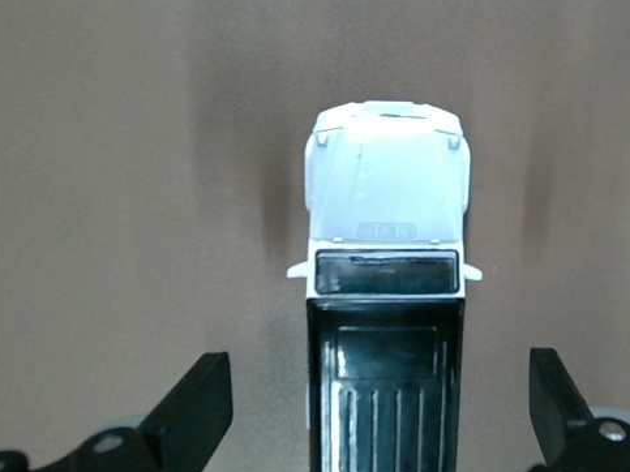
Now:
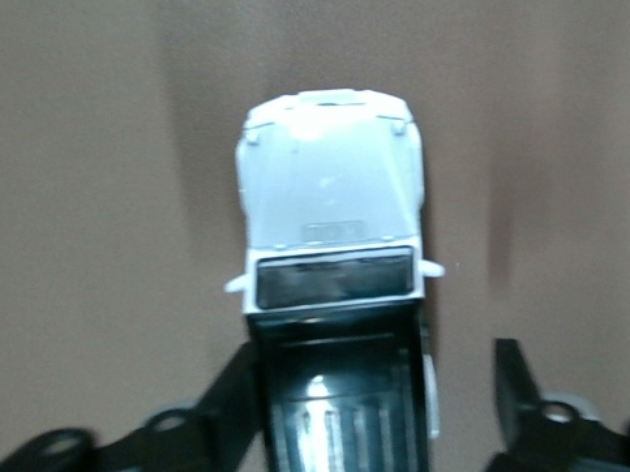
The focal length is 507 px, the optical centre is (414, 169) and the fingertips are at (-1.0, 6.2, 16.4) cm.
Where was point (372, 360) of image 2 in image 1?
[415, 349]
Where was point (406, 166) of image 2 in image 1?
[457, 177]
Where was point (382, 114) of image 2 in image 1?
[440, 128]
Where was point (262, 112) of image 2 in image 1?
[330, 117]
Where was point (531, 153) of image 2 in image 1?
[560, 157]
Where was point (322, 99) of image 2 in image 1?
[385, 110]
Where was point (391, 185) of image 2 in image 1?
[443, 194]
